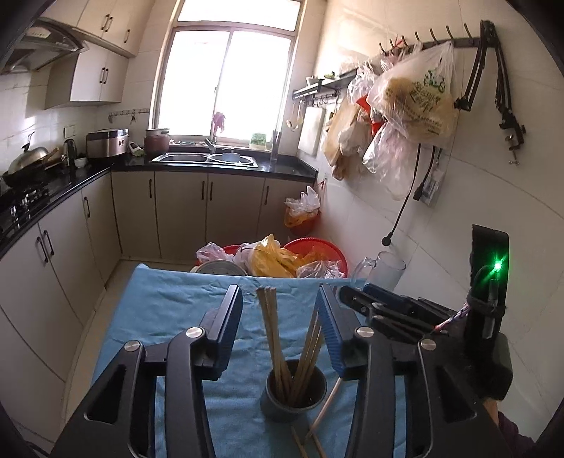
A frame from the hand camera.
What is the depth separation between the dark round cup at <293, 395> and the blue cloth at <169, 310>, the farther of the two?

about 158 mm

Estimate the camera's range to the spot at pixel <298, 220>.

about 1290 mm

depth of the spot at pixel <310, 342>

about 265 mm

